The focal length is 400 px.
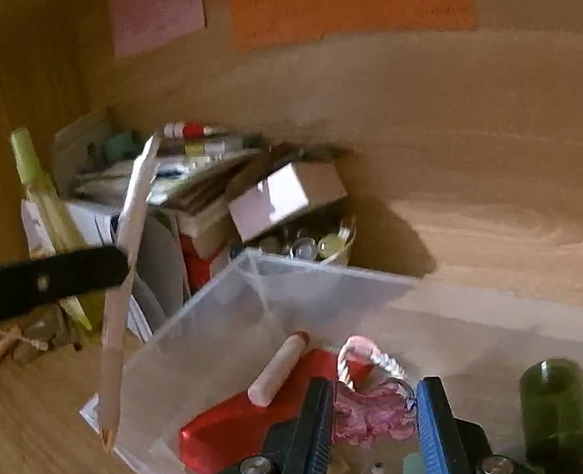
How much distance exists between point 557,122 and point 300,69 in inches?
8.29

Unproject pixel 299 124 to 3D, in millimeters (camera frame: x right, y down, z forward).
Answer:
(4, -101, 356)

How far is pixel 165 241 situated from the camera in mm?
328

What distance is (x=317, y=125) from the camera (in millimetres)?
346

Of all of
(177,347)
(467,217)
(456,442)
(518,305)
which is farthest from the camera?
(467,217)

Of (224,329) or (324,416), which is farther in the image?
(224,329)

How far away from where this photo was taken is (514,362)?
8.20 inches

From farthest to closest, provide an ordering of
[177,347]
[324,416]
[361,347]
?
[361,347] → [177,347] → [324,416]

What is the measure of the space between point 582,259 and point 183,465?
13.39 inches

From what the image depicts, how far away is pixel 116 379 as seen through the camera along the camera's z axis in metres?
0.170

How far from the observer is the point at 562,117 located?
0.234 metres

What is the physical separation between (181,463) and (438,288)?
0.196m

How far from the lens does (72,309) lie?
36.8 centimetres

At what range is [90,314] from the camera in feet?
1.180

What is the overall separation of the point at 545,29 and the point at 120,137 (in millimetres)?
447

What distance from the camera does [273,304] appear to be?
0.306 m

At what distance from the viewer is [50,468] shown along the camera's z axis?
244mm

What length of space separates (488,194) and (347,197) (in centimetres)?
12.5

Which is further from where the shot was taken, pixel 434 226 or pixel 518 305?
pixel 434 226

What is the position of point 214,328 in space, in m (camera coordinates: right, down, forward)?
(-0.054, 0.060, 0.267)

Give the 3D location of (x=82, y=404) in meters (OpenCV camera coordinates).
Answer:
(-0.192, 0.136, 0.302)

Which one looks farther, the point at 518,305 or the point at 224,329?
the point at 224,329
